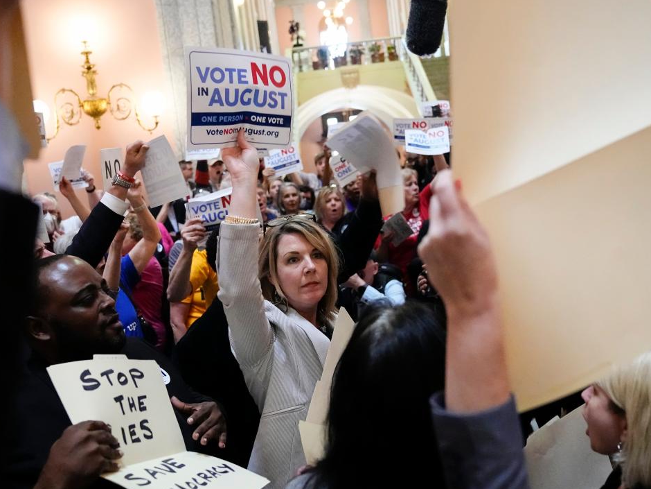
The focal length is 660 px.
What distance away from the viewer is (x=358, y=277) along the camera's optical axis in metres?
3.63

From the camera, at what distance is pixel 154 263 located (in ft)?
13.2

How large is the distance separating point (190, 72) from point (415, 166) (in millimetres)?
5089

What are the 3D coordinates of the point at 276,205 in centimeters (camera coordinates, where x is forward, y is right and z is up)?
(621, -46, 37)

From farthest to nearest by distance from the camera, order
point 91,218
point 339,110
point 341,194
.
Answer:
1. point 339,110
2. point 341,194
3. point 91,218

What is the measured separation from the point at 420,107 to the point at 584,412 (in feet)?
18.7

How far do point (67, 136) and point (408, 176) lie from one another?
556cm

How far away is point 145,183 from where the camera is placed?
300cm

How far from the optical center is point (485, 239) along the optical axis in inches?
27.5

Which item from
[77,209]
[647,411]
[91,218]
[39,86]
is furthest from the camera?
[39,86]

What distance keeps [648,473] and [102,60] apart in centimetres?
902

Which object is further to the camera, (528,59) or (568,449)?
(568,449)

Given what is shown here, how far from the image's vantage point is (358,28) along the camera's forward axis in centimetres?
3049

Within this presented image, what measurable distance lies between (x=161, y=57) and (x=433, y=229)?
956 cm

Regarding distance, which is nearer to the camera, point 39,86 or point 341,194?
point 341,194

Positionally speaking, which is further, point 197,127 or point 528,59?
point 197,127

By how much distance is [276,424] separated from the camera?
6.30ft

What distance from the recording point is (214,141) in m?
2.32

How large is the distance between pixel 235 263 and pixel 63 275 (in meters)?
0.49

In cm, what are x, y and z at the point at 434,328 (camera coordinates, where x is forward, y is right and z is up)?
(107, 18, -14)

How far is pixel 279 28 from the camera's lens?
30526 mm

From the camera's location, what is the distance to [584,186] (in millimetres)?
754

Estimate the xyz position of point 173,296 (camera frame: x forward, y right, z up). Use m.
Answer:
(3.59, -0.82, -0.28)
